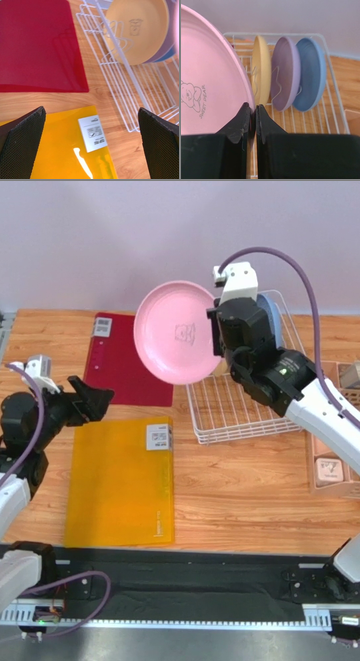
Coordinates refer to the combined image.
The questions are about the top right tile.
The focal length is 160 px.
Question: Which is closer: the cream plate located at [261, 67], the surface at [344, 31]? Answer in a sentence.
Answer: Out of the cream plate located at [261, 67] and the surface at [344, 31], closest to the camera is the cream plate located at [261, 67].

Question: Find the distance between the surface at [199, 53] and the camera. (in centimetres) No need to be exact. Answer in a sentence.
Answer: Relative to the camera, the surface at [199, 53] sits at a depth of 16 centimetres.

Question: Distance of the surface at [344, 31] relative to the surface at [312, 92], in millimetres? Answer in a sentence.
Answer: The distance separating the surface at [312, 92] and the surface at [344, 31] is roughly 281 millimetres.

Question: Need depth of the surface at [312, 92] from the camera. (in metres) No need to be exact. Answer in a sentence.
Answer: In this image, the depth of the surface at [312, 92] is roughly 0.39 metres.

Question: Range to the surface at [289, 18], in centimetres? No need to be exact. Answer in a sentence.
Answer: From the lens, the surface at [289, 18] is about 51 centimetres away.

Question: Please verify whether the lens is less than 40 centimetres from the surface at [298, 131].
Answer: No

